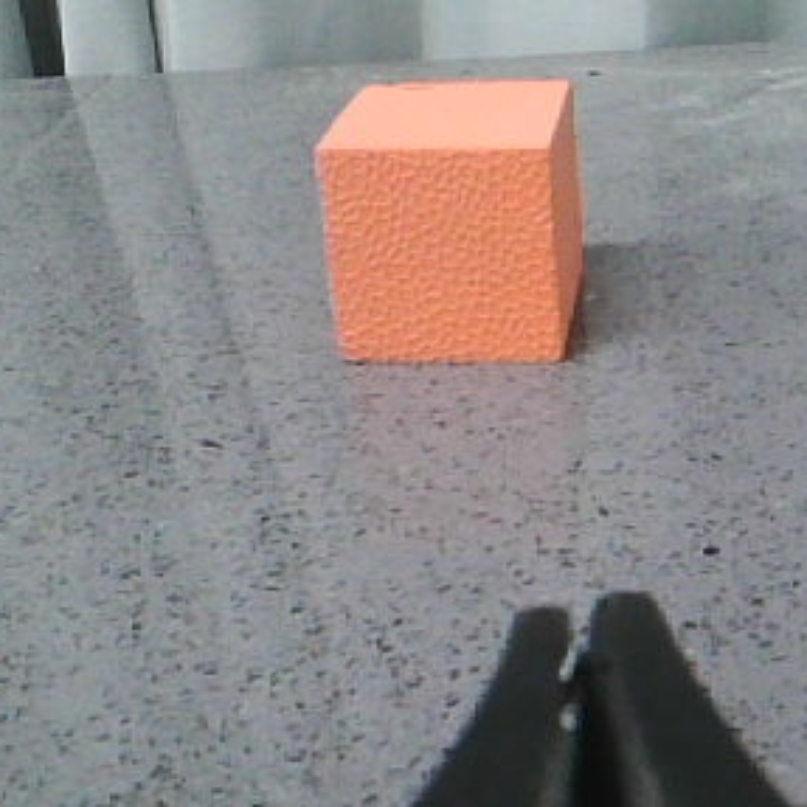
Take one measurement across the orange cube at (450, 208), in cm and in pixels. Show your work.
Real size ≈ 8.2 cm
Opposite edges: (446, 80), (455, 363)
Size in pixels = sqrt((455 - 446)^2 + (363 - 80)^2) = 283 px
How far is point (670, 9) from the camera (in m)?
0.667
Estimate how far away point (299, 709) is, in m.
0.246
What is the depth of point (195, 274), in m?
0.431
